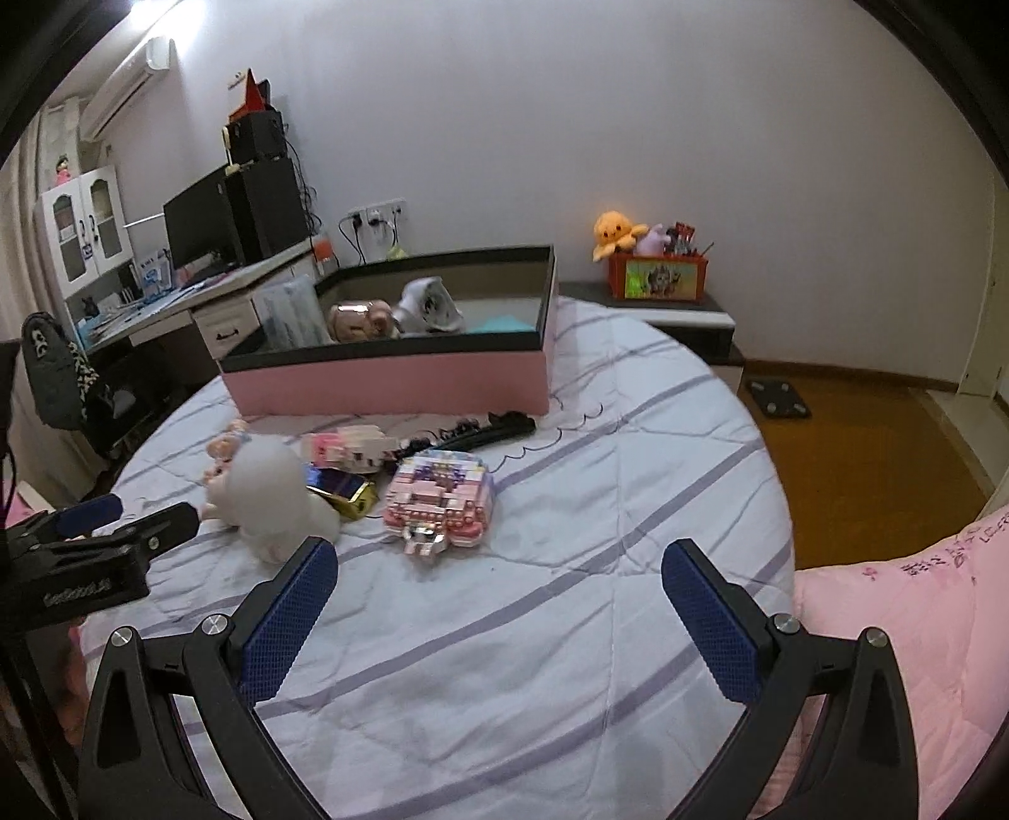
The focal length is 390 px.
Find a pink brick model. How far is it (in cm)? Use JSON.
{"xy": [442, 499], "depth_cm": 17.2}
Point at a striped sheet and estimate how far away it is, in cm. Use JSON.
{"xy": [568, 631], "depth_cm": 13.4}
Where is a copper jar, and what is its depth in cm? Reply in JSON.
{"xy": [360, 319], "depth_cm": 31.1}
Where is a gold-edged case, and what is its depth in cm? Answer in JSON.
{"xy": [344, 492], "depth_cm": 19.4}
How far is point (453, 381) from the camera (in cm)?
24.1
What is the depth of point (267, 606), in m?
0.071
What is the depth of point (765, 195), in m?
0.980
